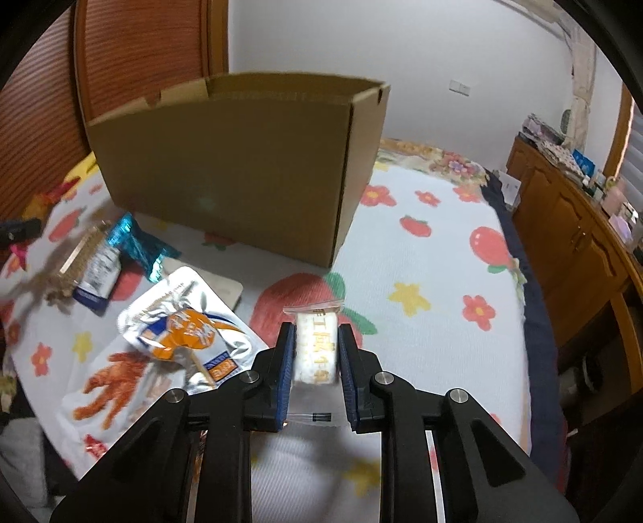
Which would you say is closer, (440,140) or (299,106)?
(299,106)

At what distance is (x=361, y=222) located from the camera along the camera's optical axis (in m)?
0.235

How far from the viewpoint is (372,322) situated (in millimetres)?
162

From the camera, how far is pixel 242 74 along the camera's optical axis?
29.2 cm

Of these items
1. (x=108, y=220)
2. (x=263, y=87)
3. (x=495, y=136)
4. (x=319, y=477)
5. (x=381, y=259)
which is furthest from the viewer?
(x=495, y=136)

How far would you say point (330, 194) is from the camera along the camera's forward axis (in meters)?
0.141

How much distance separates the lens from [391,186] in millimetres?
291

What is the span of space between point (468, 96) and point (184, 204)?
213.6 cm

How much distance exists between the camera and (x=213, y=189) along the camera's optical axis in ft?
0.553

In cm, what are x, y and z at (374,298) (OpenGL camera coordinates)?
(4.3, -2.3, -17.6)

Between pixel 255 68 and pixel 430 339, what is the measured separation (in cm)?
240.8

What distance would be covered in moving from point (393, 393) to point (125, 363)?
0.479 ft

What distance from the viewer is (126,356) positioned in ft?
0.370

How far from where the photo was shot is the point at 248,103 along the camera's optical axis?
111 millimetres

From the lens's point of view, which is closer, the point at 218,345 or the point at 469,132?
the point at 218,345

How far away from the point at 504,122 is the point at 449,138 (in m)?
0.543

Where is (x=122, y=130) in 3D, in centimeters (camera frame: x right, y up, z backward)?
(-17.1, 12.1, -14.5)

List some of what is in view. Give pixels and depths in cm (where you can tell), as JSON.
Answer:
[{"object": "cardboard box", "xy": [241, 169], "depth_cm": 14.7}, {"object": "wooden desk", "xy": [575, 225]}, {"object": "small white wrapped snack", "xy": [316, 354], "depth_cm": 11.0}]
